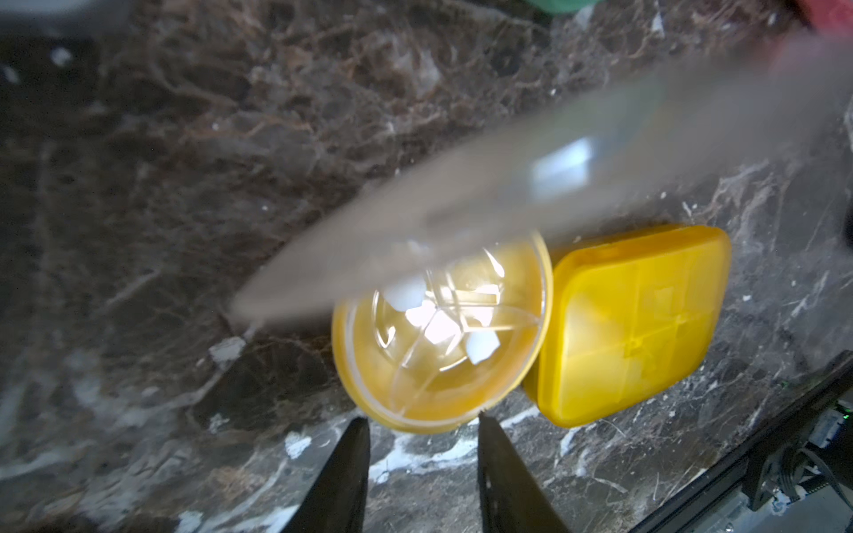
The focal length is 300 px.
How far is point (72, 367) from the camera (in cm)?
7.5
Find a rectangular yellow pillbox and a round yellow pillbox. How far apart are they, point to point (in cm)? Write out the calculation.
Rectangular yellow pillbox: pixel (632, 323), depth ≈ 11.5 cm
Round yellow pillbox: pixel (439, 360), depth ≈ 10.0 cm
Offset across the image ≈ 7.6 cm
Depth offset = 11.5 - 10.0 = 1.5 cm
Straight-line distance = √(offset across the image² + depth offset²) = √(7.6² + 1.5²) = 7.7 cm
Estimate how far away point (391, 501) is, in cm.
12.4
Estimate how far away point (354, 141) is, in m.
0.085
